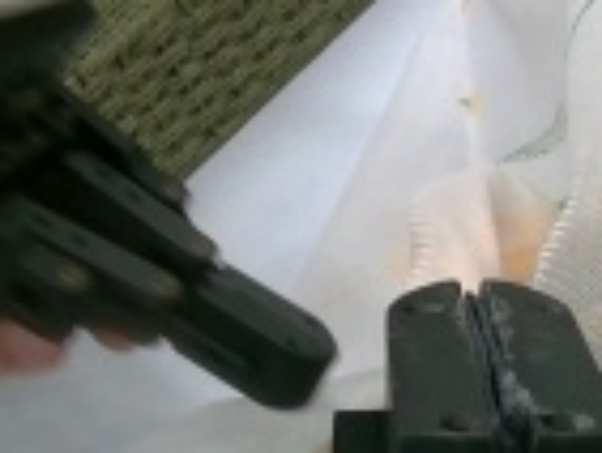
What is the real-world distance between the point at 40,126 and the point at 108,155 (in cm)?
2.2

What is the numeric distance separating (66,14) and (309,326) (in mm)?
99

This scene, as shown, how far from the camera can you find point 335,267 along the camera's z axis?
0.36m

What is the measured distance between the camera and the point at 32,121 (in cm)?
25.7

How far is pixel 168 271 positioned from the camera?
25.7 centimetres

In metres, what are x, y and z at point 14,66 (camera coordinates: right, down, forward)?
(-0.066, -0.037, 0.233)

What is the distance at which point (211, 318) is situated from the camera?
246mm

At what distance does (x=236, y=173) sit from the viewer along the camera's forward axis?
44.3cm

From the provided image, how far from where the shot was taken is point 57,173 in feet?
0.86

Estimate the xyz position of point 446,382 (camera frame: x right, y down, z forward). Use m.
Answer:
(0.014, 0.015, 0.087)

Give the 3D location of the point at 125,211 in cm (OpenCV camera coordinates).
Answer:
(-4.6, -0.3, 25.9)

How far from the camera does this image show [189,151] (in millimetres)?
451

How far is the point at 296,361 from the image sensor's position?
0.793ft

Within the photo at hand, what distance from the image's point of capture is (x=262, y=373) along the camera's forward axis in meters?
0.25
